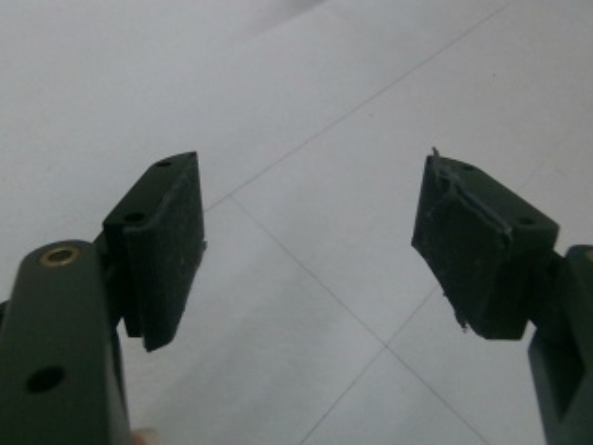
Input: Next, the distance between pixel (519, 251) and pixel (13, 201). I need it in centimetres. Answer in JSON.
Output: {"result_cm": 18.8}
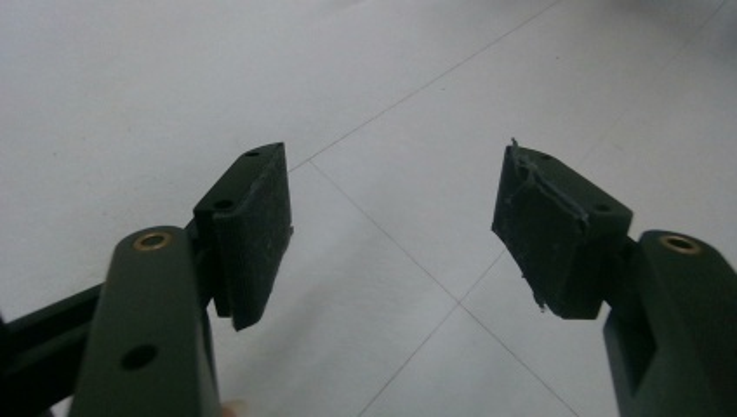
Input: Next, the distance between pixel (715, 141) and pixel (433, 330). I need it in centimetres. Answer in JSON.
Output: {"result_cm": 22.7}
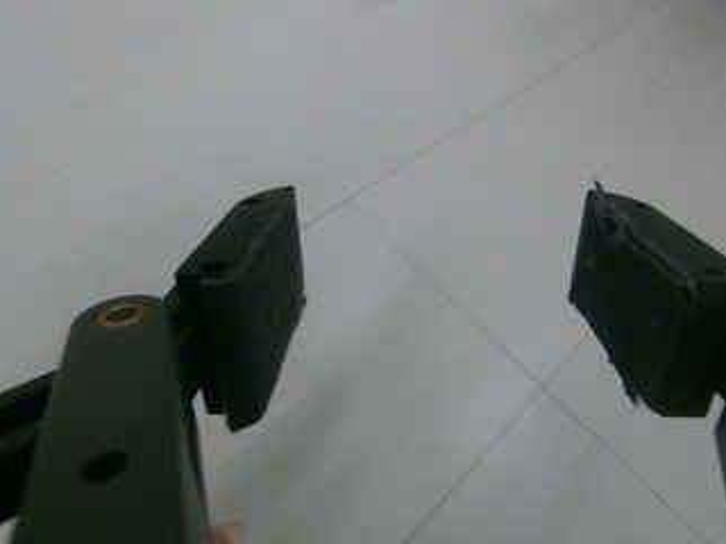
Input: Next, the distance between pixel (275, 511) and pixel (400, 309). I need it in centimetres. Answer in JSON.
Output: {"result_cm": 6.8}
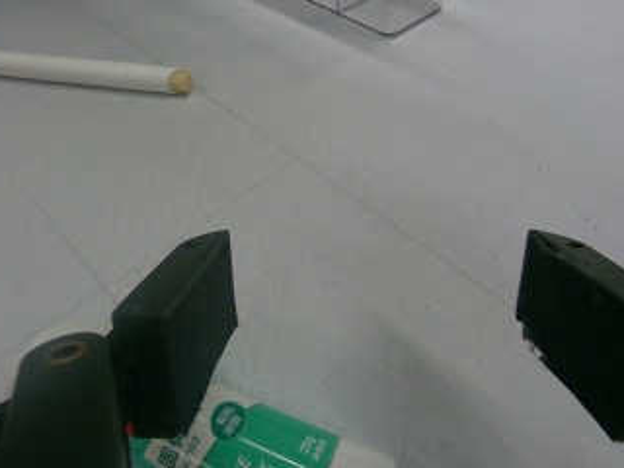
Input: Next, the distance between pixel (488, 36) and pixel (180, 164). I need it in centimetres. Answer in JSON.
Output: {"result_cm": 19.8}
